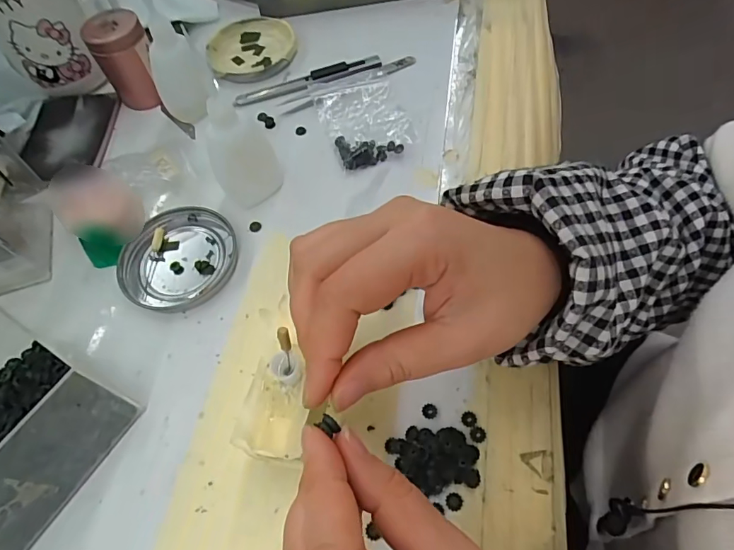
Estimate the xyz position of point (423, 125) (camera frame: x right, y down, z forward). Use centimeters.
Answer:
(4.4, -11.6, 36.5)

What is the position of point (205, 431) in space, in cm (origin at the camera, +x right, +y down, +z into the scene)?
(-9.2, 8.9, 26.7)

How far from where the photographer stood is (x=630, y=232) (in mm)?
232

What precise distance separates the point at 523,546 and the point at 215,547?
0.501 feet

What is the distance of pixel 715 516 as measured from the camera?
18.9cm

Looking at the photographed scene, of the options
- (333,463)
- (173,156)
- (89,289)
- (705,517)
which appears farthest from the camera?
(173,156)

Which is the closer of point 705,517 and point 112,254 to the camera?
point 705,517

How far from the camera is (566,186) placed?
0.676 ft

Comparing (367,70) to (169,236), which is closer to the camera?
(169,236)

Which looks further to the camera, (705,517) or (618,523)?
(618,523)

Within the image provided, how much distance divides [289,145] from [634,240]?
251mm

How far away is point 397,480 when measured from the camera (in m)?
0.164

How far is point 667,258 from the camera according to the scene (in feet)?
0.799

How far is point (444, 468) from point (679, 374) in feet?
0.413

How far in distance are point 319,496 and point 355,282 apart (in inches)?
2.75

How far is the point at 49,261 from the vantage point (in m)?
0.334

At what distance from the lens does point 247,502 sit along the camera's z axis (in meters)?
0.247

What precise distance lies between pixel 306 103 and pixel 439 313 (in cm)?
26.4

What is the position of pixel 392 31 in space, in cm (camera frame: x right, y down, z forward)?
(2.4, -22.6, 43.4)

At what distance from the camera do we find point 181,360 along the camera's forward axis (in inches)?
11.34

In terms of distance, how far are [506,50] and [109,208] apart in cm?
33.2

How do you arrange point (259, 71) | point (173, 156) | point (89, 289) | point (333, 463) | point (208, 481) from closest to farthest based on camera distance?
point (333, 463) → point (208, 481) → point (89, 289) → point (173, 156) → point (259, 71)

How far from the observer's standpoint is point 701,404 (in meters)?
0.211
